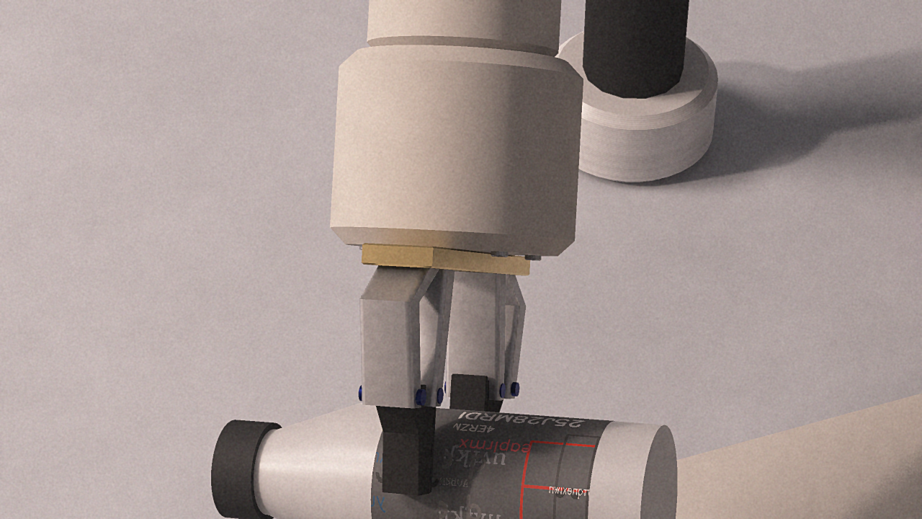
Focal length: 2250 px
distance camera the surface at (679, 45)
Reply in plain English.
Roughly 35 in from the viewpoint.

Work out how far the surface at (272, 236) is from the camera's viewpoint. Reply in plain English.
Its depth is about 35 in.

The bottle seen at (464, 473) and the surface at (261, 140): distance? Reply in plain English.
Just about 13 in.

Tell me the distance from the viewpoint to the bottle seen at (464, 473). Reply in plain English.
25 in.

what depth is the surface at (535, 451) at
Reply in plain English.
Somewhere near 25 in.

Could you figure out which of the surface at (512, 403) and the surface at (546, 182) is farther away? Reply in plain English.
The surface at (512, 403), by depth.

